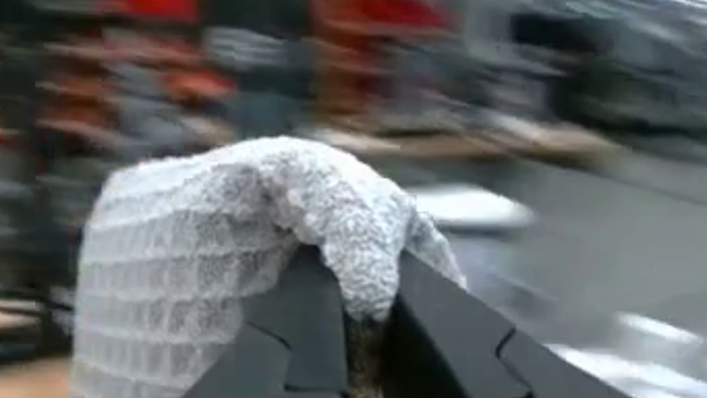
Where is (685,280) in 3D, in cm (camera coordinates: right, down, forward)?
(167.9, 41.0, 356.6)

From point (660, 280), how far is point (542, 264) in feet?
1.877

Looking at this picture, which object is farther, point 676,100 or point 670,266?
point 676,100

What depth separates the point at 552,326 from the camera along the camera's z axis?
294.5 centimetres

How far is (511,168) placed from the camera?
10.971 feet

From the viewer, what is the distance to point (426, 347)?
0.249 ft

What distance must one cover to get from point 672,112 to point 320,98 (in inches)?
114.12

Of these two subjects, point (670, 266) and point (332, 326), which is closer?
point (332, 326)

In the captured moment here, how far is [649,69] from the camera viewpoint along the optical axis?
460.3 cm

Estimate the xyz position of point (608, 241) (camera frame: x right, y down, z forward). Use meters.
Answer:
(1.495, 0.244, 4.098)

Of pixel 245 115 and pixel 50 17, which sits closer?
pixel 50 17

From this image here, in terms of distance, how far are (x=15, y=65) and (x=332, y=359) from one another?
0.399 meters

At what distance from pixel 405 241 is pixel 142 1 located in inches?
93.19

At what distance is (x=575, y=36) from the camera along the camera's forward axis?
174.81 inches

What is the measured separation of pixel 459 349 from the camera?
0.072 meters

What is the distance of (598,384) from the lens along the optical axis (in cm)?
6.6

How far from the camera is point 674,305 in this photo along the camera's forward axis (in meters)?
3.228
